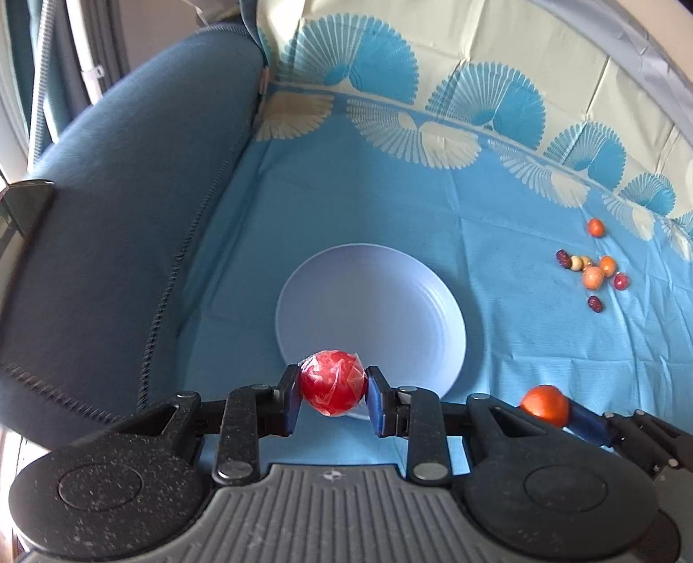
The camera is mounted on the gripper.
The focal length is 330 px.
<question>Quick check: how far is the pale round plate seen at (x=390, y=298) from the orange seen at (x=544, y=404)?</question>
<answer>21.7 centimeters</answer>
<question>The dark blue sofa armrest seen at (x=122, y=245) is it farther from camera than the orange seen at (x=544, y=404)?</question>
<answer>yes</answer>
<question>Find the distance between the point at (x=519, y=295) and the camera.</question>
<answer>40.4 centimeters</answer>
